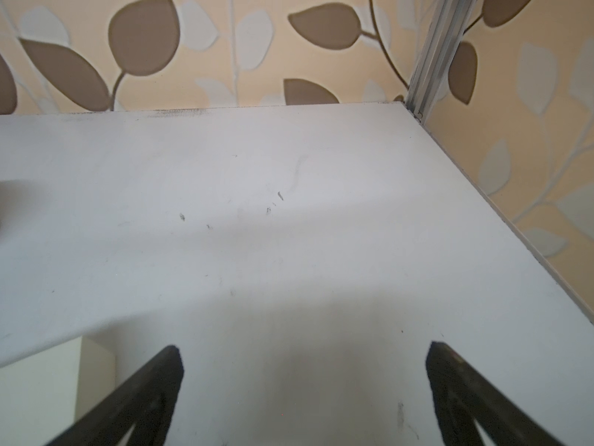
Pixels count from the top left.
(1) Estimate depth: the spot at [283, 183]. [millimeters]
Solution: 280 mm
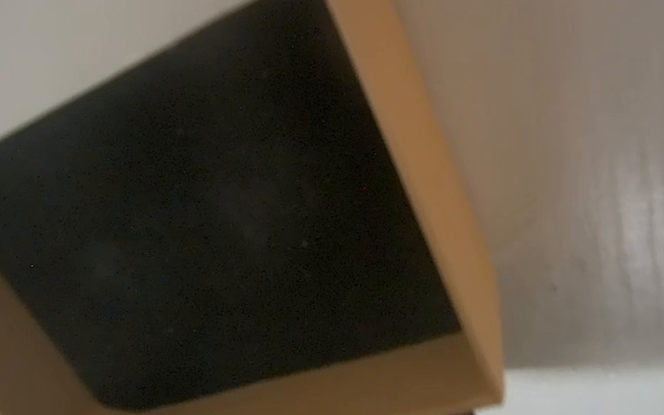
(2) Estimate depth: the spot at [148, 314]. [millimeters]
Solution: 98 mm
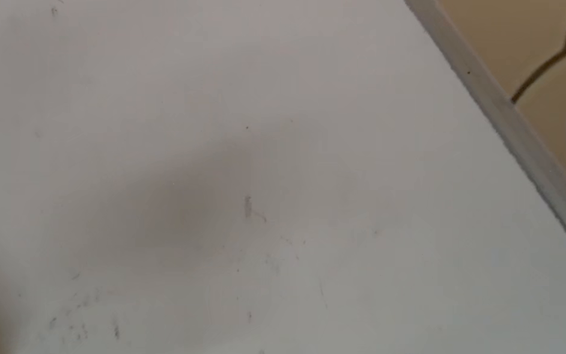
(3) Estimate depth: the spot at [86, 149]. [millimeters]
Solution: 226 mm
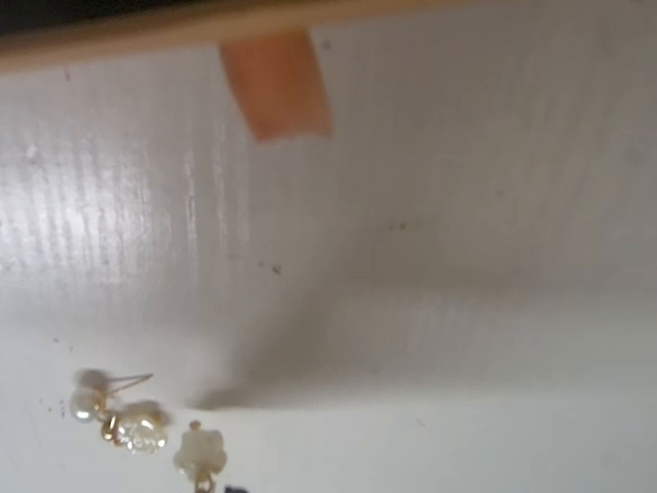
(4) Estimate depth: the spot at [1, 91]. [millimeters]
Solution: 66 mm
